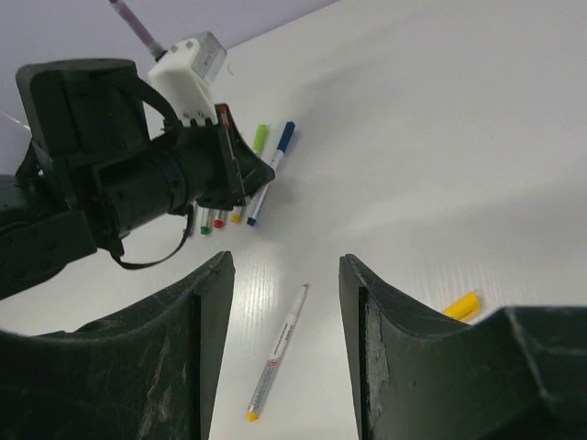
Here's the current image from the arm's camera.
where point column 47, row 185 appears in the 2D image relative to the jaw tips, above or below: Above.
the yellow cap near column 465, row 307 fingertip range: 195 millimeters.
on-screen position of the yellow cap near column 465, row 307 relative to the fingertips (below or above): Below.
